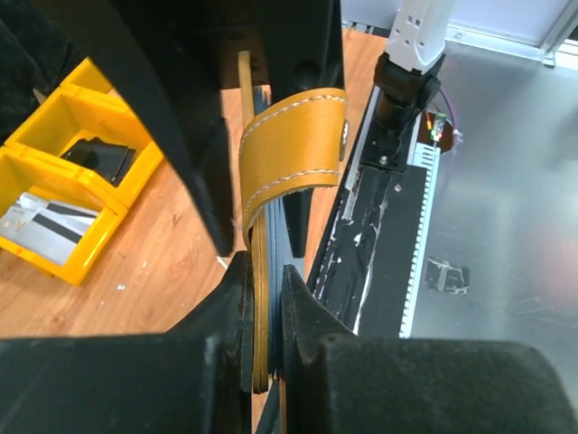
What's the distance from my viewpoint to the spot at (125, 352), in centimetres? 3.3
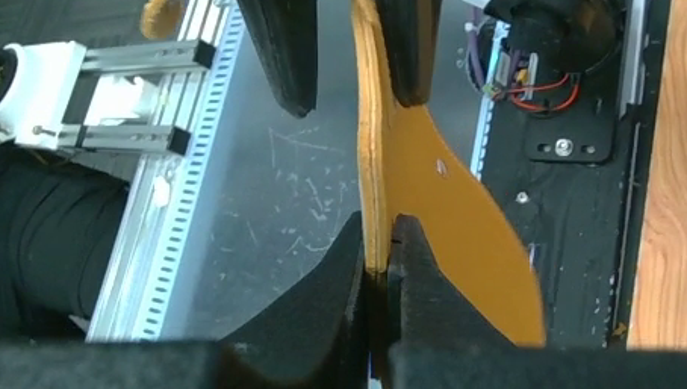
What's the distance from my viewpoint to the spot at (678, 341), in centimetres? 41.0
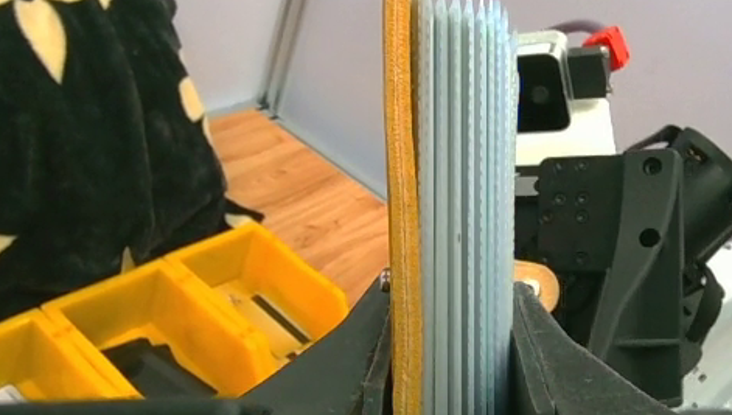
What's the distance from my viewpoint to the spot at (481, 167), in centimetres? 9.5
